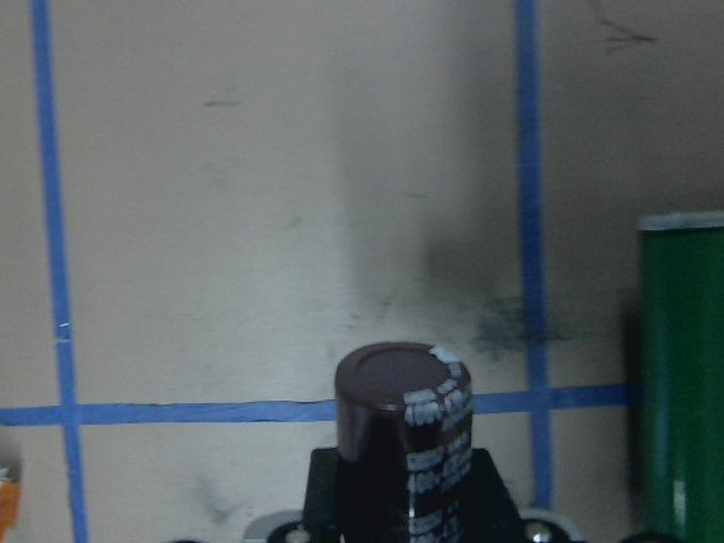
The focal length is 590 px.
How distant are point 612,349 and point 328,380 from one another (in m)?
0.14

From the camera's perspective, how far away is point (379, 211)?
0.28 m

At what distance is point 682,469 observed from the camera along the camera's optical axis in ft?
0.70

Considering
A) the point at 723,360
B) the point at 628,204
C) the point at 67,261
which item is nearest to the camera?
the point at 723,360

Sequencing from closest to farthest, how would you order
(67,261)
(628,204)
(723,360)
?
(723,360)
(628,204)
(67,261)

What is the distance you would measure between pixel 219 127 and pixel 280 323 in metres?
0.10

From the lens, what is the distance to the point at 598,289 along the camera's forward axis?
0.27m

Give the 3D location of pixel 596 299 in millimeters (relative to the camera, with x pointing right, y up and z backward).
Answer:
(109, -13, -274)

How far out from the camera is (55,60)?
29.5 cm

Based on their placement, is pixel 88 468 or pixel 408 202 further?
pixel 88 468

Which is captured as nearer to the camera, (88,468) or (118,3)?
(118,3)

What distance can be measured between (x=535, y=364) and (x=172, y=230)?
0.623ft

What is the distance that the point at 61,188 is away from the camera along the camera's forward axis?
0.30m

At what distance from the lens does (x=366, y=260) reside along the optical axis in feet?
0.94

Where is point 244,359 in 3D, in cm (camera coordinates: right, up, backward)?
(-5.9, -4.4, -29.6)

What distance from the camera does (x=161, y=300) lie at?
29.8cm

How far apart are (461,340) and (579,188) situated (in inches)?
3.51

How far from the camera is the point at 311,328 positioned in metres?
0.29

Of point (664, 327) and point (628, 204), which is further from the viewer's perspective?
point (628, 204)

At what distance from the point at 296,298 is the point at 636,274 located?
0.16m

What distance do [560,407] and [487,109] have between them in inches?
5.68

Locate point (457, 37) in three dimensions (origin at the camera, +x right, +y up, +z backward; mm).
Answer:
(45, 109, -274)

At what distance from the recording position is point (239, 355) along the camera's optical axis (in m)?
0.30
